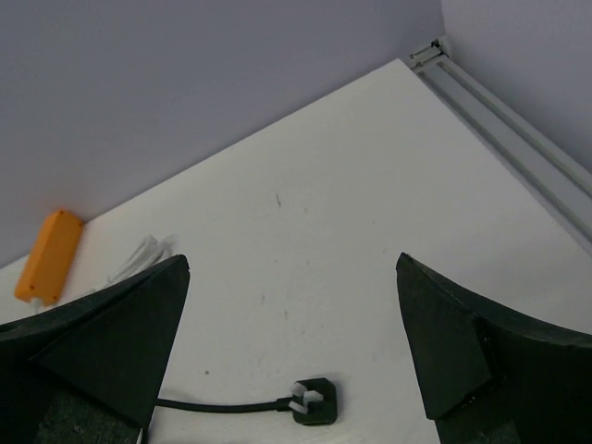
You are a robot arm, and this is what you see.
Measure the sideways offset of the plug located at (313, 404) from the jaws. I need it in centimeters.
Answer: right: 1.3
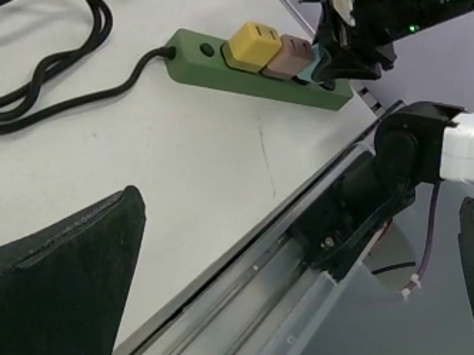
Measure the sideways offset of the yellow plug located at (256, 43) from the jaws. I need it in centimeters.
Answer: left: 6.2
